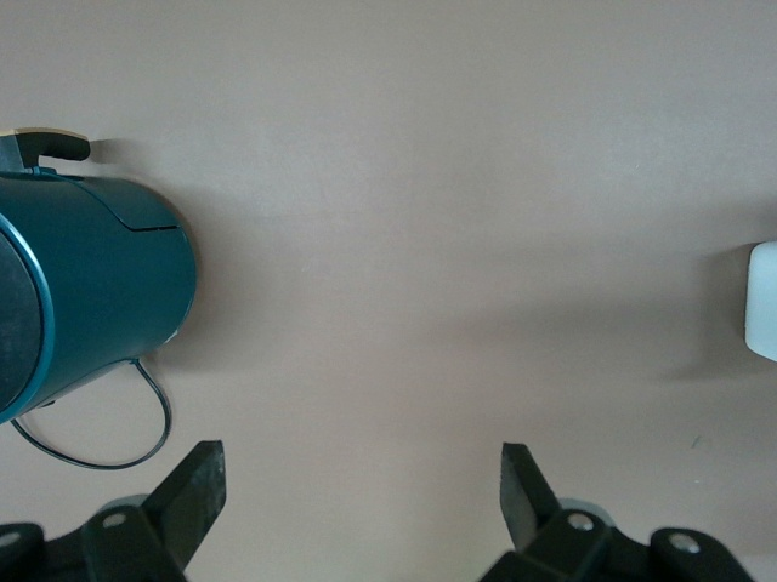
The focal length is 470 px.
Estimate the distance from the fingertips to the large dark teal round container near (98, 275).
Answer: 361 millimetres
